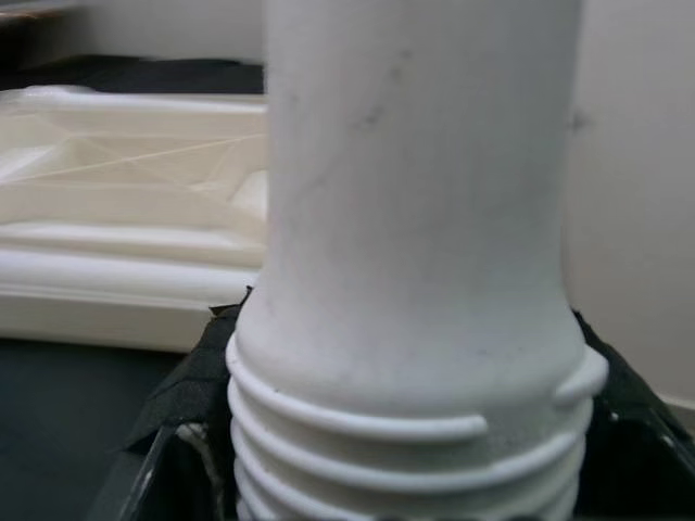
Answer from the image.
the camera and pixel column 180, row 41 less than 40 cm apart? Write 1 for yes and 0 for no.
0
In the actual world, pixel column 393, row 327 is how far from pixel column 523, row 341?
Roughly 1.7 cm.
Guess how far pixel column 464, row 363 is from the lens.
Depth: 5.4 cm.
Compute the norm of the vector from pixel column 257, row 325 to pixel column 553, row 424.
~4.1 cm
